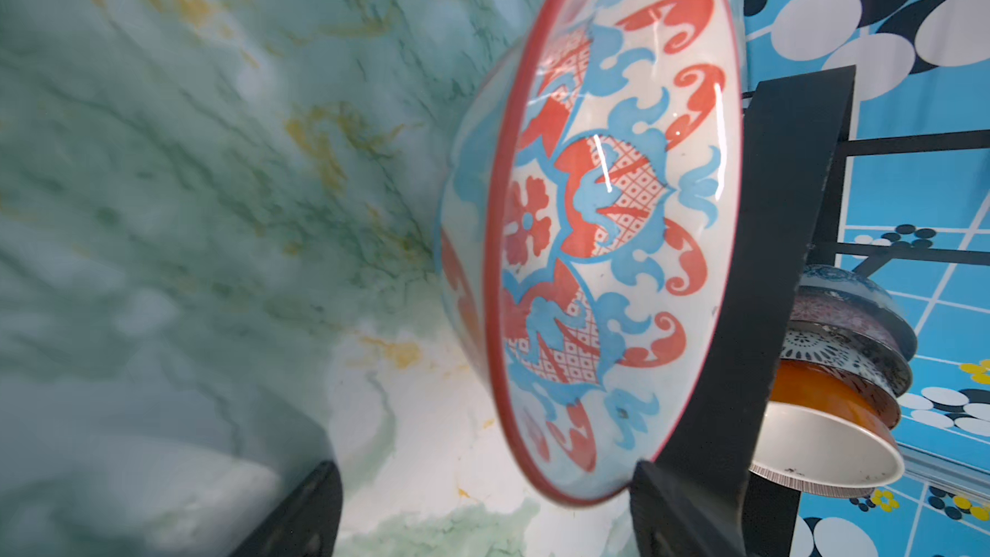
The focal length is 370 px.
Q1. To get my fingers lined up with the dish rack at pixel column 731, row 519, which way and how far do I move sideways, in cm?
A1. It comes to 9.1 cm to the right.

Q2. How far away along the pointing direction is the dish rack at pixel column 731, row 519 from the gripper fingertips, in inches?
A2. Approximately 0.8 in.

